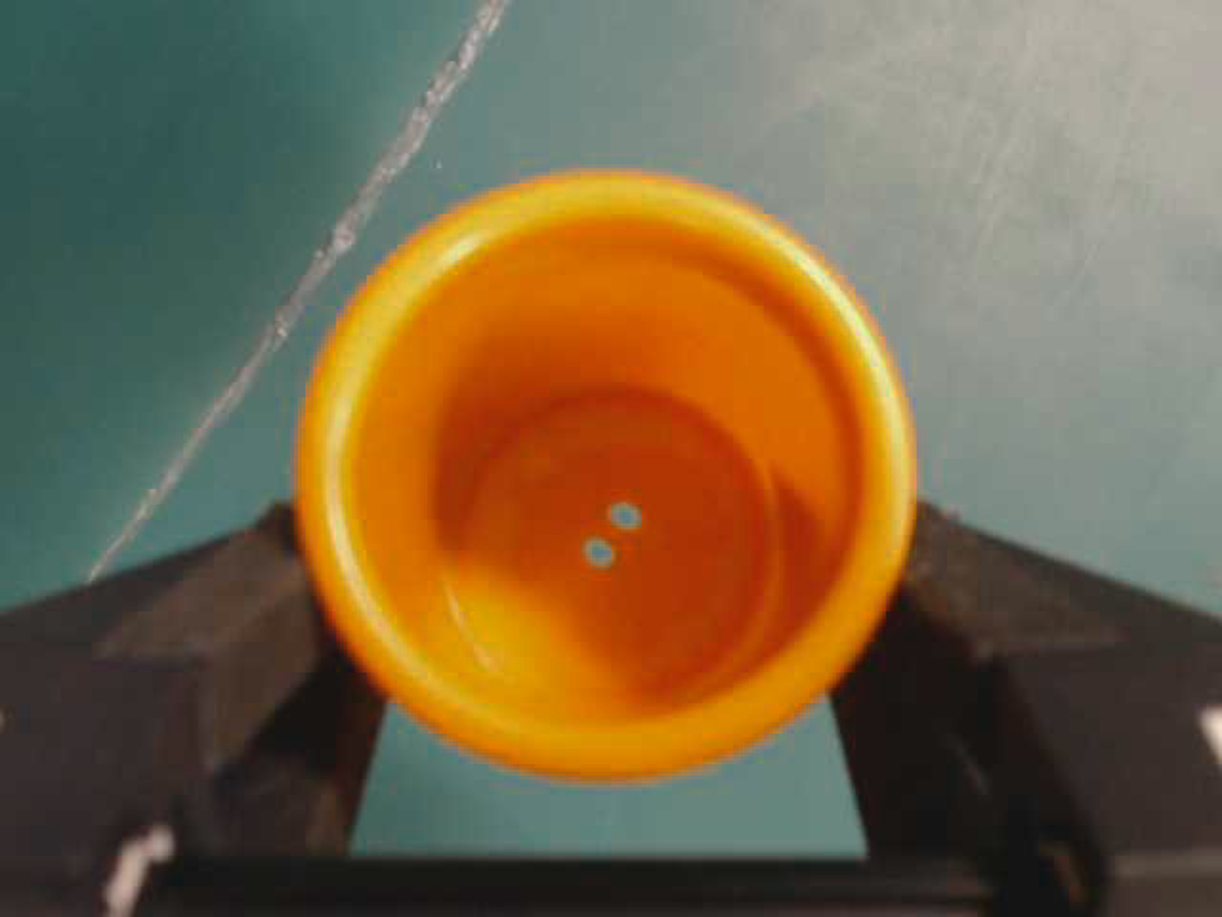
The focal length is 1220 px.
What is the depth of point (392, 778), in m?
0.27
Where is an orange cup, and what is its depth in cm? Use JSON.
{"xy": [606, 470], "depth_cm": 15.9}
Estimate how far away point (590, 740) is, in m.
0.10
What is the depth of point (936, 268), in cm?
29.2
